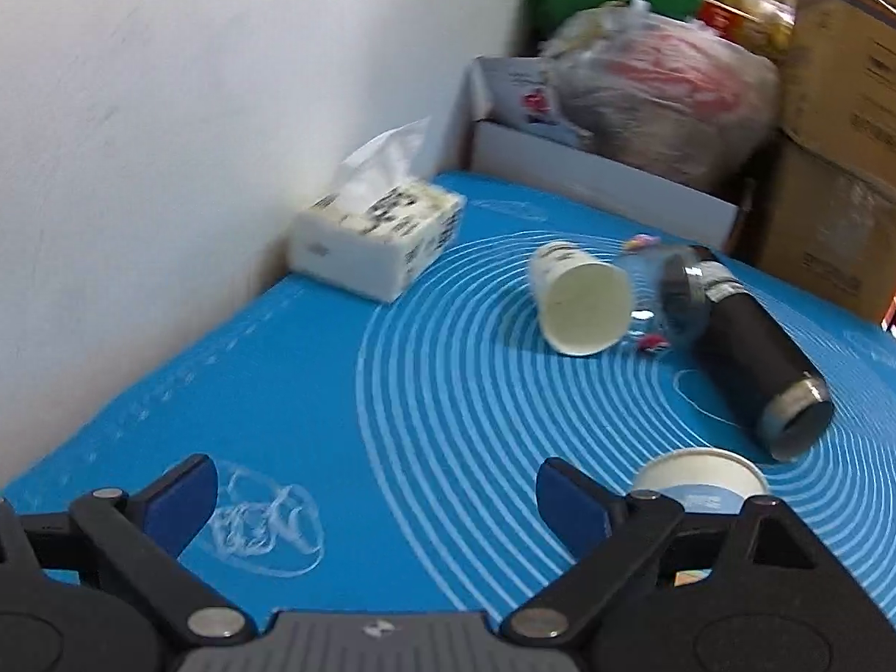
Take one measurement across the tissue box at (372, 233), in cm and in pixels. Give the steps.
Real span ≈ 8.1 cm
Edges: (351, 291), (388, 191)
Span in pixels = √((388 - 351)² + (291 - 191)²) = 107 px
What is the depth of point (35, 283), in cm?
22.9
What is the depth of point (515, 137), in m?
0.67
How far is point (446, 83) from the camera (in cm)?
60.5
